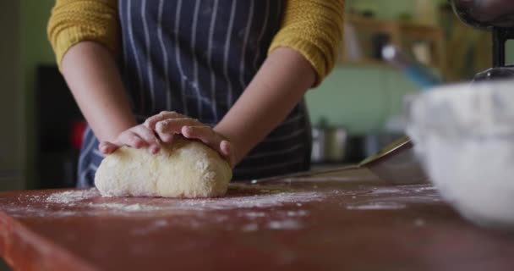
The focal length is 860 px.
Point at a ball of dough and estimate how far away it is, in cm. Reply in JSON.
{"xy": [164, 172], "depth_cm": 140.6}
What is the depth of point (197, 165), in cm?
140.7
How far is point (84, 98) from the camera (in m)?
1.631
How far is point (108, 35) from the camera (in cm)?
176.6
